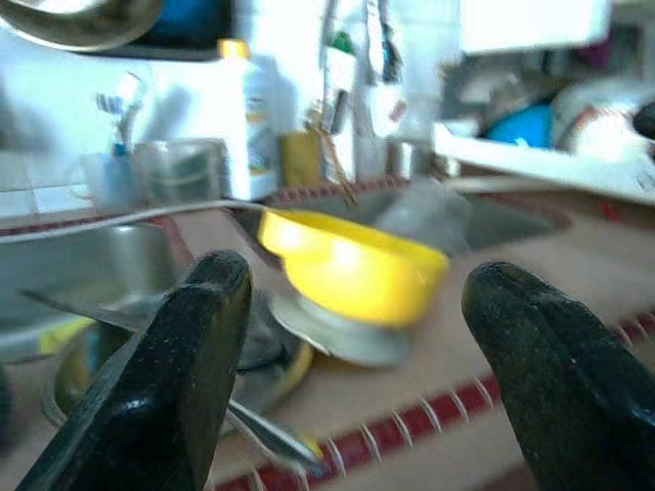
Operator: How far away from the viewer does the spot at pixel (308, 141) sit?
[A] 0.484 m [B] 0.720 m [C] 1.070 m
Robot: [B] 0.720 m
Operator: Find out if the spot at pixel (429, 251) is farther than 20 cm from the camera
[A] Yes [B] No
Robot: [A] Yes
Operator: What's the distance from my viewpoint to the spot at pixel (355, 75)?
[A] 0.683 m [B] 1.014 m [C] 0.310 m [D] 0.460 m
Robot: [A] 0.683 m
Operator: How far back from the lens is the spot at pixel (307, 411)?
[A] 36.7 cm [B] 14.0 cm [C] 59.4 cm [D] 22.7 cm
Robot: [D] 22.7 cm
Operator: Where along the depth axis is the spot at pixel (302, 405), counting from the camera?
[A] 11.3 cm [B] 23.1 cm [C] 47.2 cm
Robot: [B] 23.1 cm
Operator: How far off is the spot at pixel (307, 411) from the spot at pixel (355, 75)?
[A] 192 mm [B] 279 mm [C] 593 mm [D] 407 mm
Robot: [C] 593 mm
